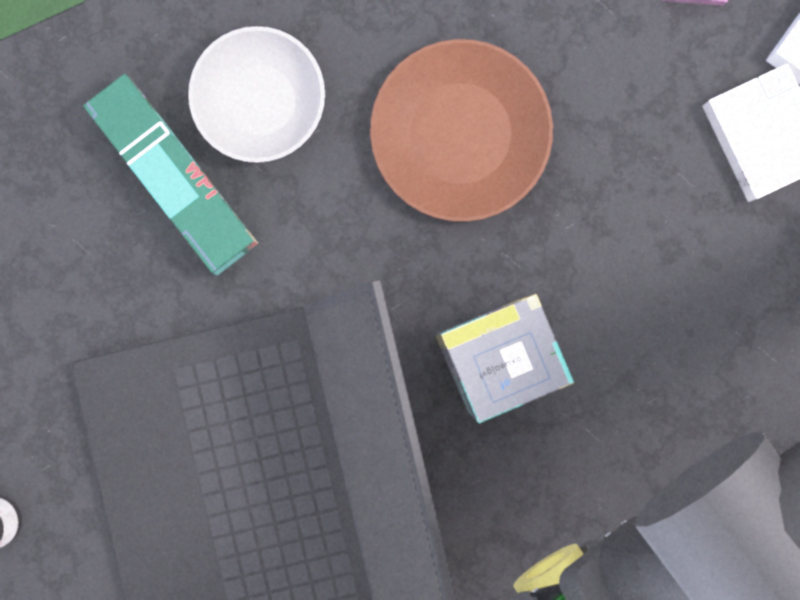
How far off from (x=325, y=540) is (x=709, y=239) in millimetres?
429

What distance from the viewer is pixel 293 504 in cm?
125.1

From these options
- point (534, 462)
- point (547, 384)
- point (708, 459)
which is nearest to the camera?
point (708, 459)

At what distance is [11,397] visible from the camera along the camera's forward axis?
4.151 feet

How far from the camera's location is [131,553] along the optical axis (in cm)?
125.0

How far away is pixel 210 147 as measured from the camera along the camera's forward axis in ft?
4.170

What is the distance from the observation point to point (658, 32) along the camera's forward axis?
4.177ft

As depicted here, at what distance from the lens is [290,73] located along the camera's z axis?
49.82 inches

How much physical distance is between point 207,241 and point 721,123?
0.454 m

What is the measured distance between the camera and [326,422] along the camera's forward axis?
1252 millimetres

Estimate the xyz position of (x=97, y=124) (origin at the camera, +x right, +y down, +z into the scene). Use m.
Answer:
(-0.260, -0.151, 1.234)

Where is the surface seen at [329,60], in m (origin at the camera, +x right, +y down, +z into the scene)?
(-0.062, -0.212, 1.273)

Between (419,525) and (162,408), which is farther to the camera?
(162,408)

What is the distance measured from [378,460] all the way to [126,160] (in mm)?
341

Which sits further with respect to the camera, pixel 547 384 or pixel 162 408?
pixel 162 408

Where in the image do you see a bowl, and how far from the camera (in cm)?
(256, 94), 126.8 cm

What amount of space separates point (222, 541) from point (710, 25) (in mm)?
625

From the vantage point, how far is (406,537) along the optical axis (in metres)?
1.122
